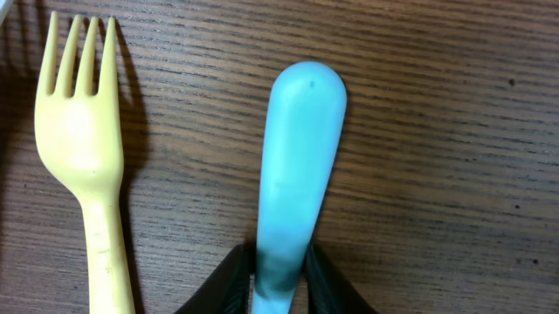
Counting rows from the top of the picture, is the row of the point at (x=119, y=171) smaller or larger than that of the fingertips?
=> Smaller
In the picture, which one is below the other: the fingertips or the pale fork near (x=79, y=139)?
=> The fingertips
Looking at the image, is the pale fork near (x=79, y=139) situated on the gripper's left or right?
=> Left
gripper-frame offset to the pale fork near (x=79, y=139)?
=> 2.4 inches left, then 1.6 inches up, then 0.3 inches forward
